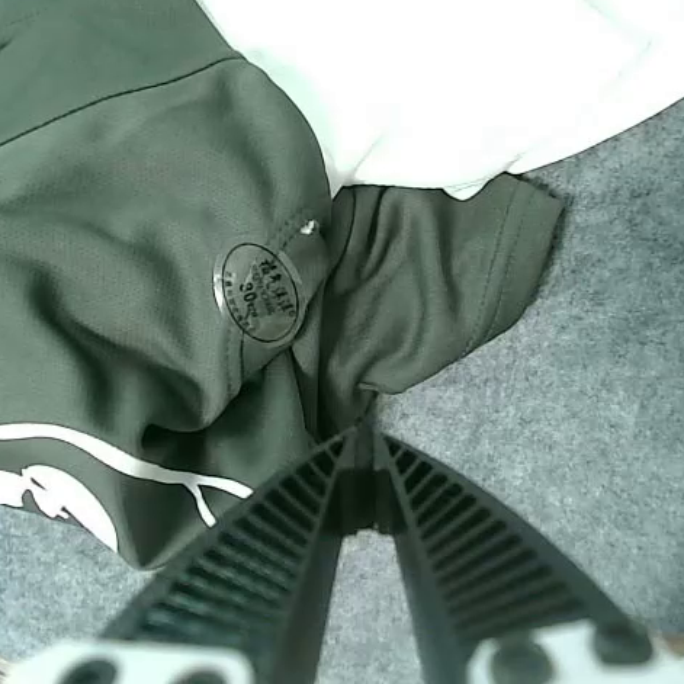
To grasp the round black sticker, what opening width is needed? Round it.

Close to 3 centimeters.

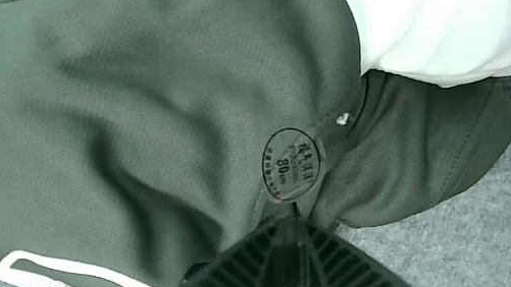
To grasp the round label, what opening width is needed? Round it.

Close to 2 centimeters.

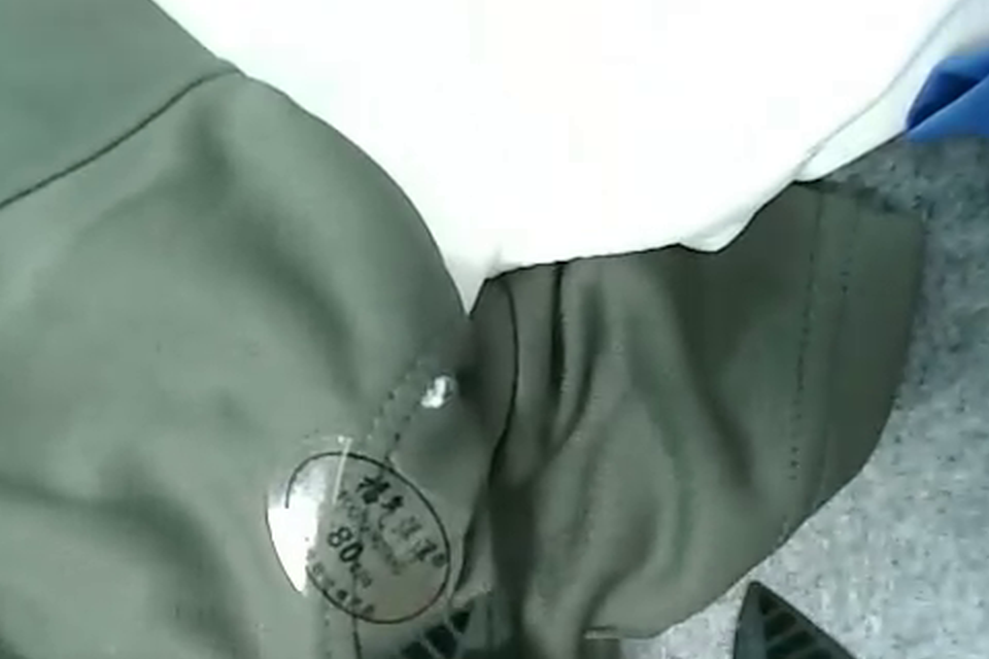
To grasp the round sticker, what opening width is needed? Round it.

Close to 3 centimeters.

